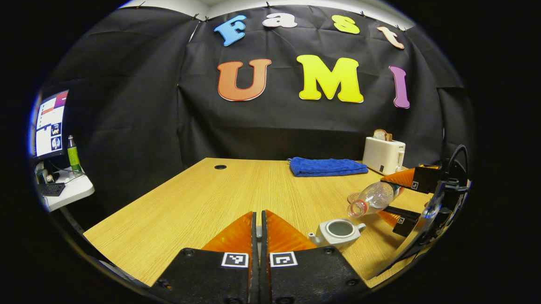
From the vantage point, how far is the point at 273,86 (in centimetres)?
69.4

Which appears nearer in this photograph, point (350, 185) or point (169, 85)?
point (350, 185)

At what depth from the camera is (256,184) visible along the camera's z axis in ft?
1.54

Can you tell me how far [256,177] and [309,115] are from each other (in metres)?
0.42

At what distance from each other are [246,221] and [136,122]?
76.8 centimetres

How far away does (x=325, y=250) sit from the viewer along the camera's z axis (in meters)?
0.07

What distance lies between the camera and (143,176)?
0.56m

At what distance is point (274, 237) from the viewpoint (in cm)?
9.7

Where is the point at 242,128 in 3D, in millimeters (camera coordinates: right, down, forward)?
(-139, -132, 734)

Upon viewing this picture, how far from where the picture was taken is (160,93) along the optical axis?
1.944 feet

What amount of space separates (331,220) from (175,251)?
0.25 metres

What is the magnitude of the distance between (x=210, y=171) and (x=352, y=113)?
0.73m

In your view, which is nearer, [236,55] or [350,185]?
[350,185]

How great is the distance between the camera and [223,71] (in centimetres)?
71.0

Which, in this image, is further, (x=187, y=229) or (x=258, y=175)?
(x=258, y=175)

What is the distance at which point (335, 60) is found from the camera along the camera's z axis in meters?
0.61

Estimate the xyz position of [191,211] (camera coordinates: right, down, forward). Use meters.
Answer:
(-0.177, 0.155, 0.279)

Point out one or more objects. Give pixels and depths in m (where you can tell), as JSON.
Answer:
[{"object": "round coaster", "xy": [353, 198], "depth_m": 0.354}, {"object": "blue cloth", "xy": [326, 167], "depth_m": 0.562}, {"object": "water bottle", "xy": [373, 199]}, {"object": "toaster", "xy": [383, 154], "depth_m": 0.485}, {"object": "worktop", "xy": [186, 204], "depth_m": 0.305}, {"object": "teapot", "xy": [338, 233]}]
